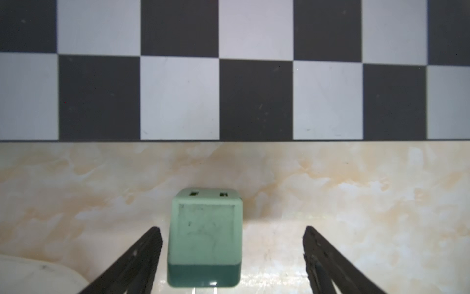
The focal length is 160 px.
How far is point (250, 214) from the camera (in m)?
0.115
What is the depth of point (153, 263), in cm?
8.7
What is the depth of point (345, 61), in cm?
8.0
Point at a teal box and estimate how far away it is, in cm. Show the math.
Location: (204, 241)
Endpoints: (169, 237), (242, 238)
Size in the image = √((242 − 169)² + (238 − 237)²) = 73 px
Physical size ≈ 3.9 cm
Depth = focal length × physical size ÷ size in the image = 160 × 3.9 ÷ 73 = 8.5 cm
